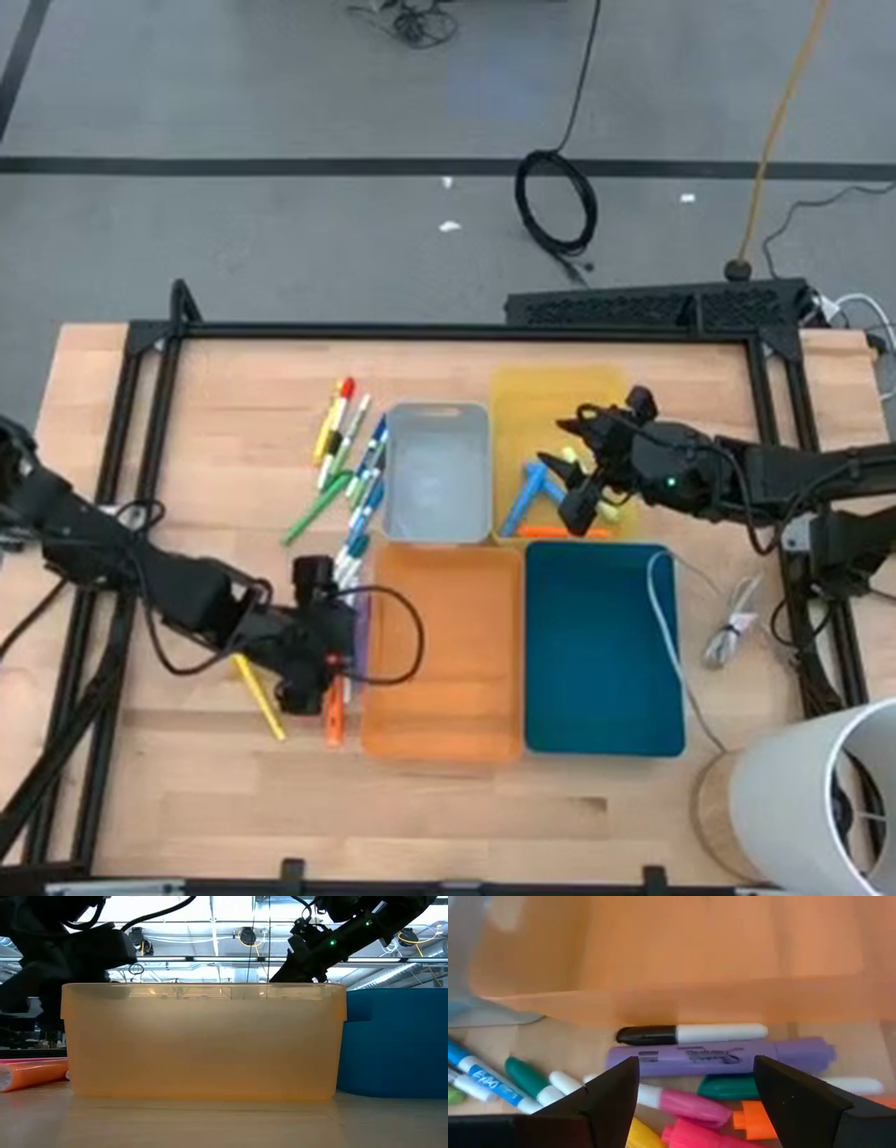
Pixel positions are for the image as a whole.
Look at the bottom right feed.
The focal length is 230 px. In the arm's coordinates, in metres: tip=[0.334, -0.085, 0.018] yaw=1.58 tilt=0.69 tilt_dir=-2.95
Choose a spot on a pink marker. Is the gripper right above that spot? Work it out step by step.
Pink marker: at (682, 1103)
Spot straight below the gripper: (696, 1067)
Gap right in the image ≈ -0.008 m
Gap up in the image ≈ -0.018 m
Image right, in the arm's axes = (cos(yaw), sin(yaw)) = (cos(1.58), sin(1.58)) = (-0.009, 1.000)
Image up, in the arm's axes = (-sin(yaw), cos(yaw)) = (-1.000, -0.009)
Move = gap right × image right + gap up × image up = -0.008 × (-0.009, 1.000) + (-0.018) × (-1.000, -0.009) = (0.018, -0.008) m
Goal = tip + move = (0.334, -0.085) + (0.018, -0.008) = (0.352, -0.093) m
Length of the move = √(0.018² + (-0.008)²) = 0.01970 m
Lined up (within 0.02 m)? 0.01970 < 0.02, so yes
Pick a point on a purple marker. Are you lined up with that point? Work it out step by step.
Purple marker: at (721, 1056)
Spot straight below the gripper: (696, 1067)
Gap right in the image ≈ 0.013 m
Gap up in the image ≈ 0.006 m
Image right, in the arm's axes = (cos(yaw), sin(yaw)) = (cos(1.58), sin(1.58)) = (-0.009, 1.000)
Image up, in the arm's axes = (-sin(yaw), cos(yaw)) = (-1.000, -0.009)
Move = gap right × image right + gap up × image up = 0.013 × (-0.009, 1.000) + 0.006 × (-1.000, -0.009) = (-0.006, 0.013) m
Goal = tip + move = (0.334, -0.085) + (-0.006, 0.013) = (0.328, -0.072) m
Length of the move = √((-0.006)² + 0.013²) = 0.014 m
Lined up (within 0.02 m)? 0.014 < 0.02, so yes
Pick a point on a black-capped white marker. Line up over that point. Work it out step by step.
Black-capped white marker: at (689, 1034)
Spot straight below the gripper: (696, 1067)
Gap right in the image ≈ -0.004 m
Gap up in the image ≈ 0.019 m
Image right, in the arm's axes = (cos(yaw), sin(yaw)) = (cos(1.58), sin(1.58)) = (-0.009, 1.000)
Image up, in the arm's axes = (-sin(yaw), cos(yaw)) = (-1.000, -0.009)
Move = gap right × image right + gap up × image up = -0.004 × (-0.009, 1.000) + 0.019 × (-1.000, -0.009) = (-0.019, -0.004) m
Goal = tip + move = (0.334, -0.085) + (-0.019, -0.004) = (0.315, -0.089) m
Length of the move = √((-0.019)² + (-0.004)²) = 0.019 m
Lined up already (within 0.02 m)? 0.019 < 0.02, so yes
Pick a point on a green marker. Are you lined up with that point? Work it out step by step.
Green marker: at (529, 1076)
Spot straight below the gripper: (696, 1067)
Gap right in the image ≈ -0.109 m
Gap up in the image ≈ -0.002 m
Image right, in the arm's axes = (cos(yaw), sin(yaw)) = (cos(1.58), sin(1.58)) = (-0.009, 1.000)
Image up, in the arm's axes = (-sin(yaw), cos(yaw)) = (-1.000, -0.009)
Move = gap right × image right + gap up × image up = -0.109 × (-0.009, 1.000) + (-0.002) × (-1.000, -0.009) = (0.003, -0.109) m
Goal = tip + move = (0.334, -0.085) + (0.003, -0.109) = (0.337, -0.194) m
Length of the move = √(0.003² + (-0.109)²) = 0.109 m
Lined up (within 0.02 m)? 0.109 ≥ 0.02, so no
